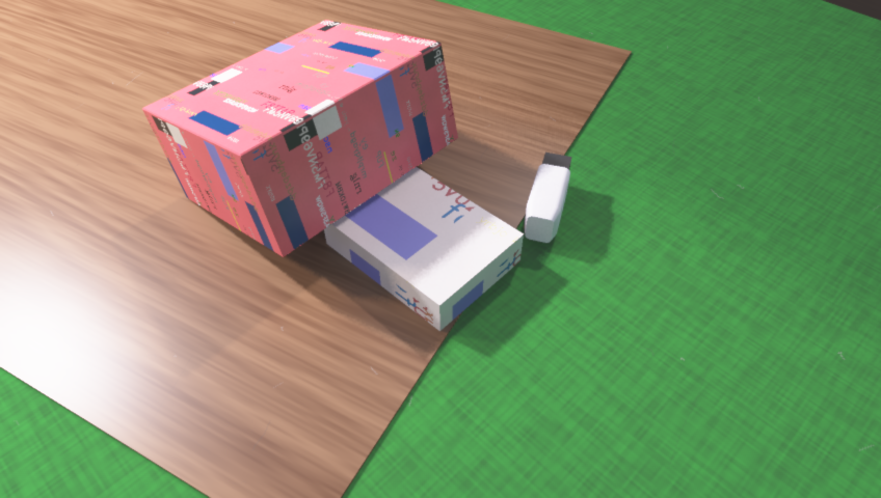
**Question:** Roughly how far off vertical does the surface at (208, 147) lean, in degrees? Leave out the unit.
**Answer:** 0

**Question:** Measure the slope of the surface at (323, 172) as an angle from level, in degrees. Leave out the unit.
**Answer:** 77

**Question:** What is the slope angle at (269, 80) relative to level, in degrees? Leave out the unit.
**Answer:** 13

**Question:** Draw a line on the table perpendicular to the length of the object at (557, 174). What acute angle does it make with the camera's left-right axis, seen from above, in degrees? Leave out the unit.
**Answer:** 17

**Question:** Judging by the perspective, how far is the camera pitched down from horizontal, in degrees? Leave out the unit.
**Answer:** 48

